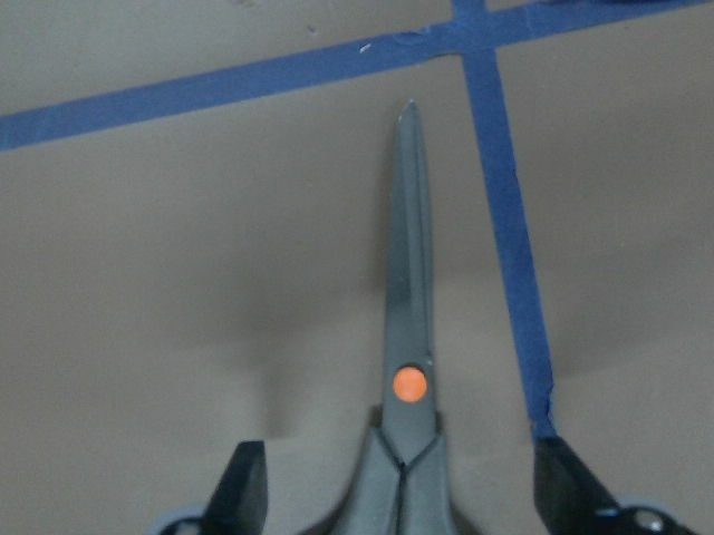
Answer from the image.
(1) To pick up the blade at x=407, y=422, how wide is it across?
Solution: 13 mm
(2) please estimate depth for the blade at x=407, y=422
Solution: 158 mm
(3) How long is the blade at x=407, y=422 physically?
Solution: 108 mm
